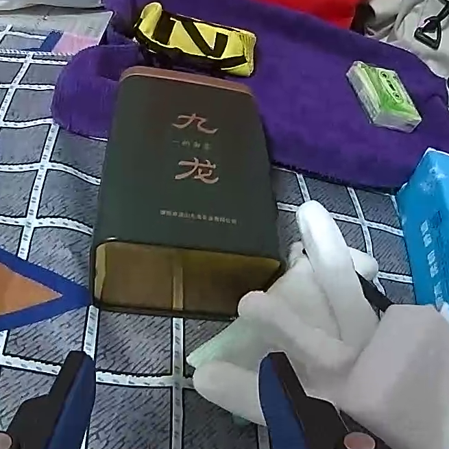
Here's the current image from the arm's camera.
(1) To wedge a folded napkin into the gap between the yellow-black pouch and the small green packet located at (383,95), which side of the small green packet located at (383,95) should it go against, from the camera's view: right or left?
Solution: left
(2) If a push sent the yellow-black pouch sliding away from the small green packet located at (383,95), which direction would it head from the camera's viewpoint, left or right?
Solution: left
